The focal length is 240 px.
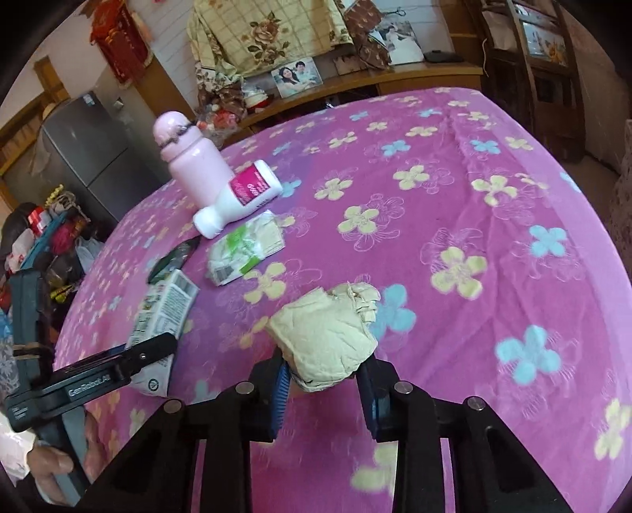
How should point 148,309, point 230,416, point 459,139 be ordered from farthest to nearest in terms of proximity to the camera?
point 459,139, point 148,309, point 230,416

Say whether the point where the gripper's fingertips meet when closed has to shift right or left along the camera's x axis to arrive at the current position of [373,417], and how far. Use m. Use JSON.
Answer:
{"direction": "right", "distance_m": 0.017}

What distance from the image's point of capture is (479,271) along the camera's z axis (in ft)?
0.436

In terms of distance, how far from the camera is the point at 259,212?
0.275m

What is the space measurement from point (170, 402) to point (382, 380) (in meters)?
0.077

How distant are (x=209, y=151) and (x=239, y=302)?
7.73 inches

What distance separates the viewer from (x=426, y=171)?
0.208 metres

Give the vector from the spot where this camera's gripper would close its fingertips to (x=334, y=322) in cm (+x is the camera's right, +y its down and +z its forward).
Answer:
(0.5, -1.9, -3.2)

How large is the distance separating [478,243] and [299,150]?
1.034 ft

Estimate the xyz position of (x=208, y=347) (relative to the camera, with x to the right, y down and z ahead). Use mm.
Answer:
(-93, 56, 185)

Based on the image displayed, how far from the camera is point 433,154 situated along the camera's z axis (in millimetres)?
221

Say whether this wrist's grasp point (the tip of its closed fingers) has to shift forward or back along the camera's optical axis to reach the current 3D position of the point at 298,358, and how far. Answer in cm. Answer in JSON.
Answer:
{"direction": "back", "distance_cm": 4.1}

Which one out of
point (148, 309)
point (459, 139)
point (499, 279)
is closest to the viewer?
point (499, 279)

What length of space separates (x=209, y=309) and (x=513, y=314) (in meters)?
0.241

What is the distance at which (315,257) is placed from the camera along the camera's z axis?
0.196m

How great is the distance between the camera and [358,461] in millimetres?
100

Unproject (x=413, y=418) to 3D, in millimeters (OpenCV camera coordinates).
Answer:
(29, 42, 61)

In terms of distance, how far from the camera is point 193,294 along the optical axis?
22.5 cm

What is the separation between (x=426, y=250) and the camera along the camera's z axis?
6.24 inches

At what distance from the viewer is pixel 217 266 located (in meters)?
0.207

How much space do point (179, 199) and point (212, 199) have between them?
30.3 centimetres

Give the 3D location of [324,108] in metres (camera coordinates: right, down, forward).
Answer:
(0.030, -0.919, 1.064)

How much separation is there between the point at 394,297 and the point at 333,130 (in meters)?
0.340

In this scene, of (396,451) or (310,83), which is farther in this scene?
(310,83)

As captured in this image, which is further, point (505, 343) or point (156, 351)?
point (156, 351)

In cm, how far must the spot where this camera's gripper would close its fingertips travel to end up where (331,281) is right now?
6.0

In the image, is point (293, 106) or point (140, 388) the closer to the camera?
point (140, 388)
